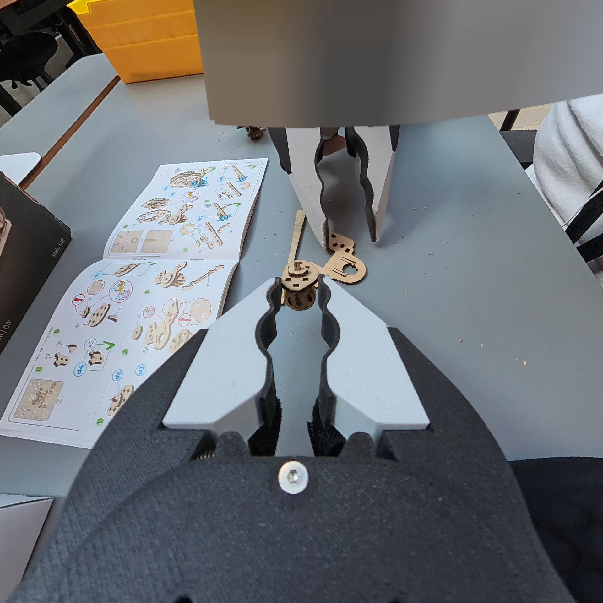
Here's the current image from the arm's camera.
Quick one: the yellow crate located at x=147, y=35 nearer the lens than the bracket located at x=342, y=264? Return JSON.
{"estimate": false}

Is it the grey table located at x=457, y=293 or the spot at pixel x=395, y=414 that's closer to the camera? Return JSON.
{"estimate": "spot at pixel x=395, y=414"}

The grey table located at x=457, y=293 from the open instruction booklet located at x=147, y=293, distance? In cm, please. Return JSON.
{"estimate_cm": 24.2}

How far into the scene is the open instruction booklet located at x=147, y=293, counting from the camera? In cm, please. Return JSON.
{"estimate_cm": 20.7}

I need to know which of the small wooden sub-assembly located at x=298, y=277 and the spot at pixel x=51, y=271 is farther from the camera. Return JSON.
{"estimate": "spot at pixel x=51, y=271"}

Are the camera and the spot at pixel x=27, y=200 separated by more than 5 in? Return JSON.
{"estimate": true}

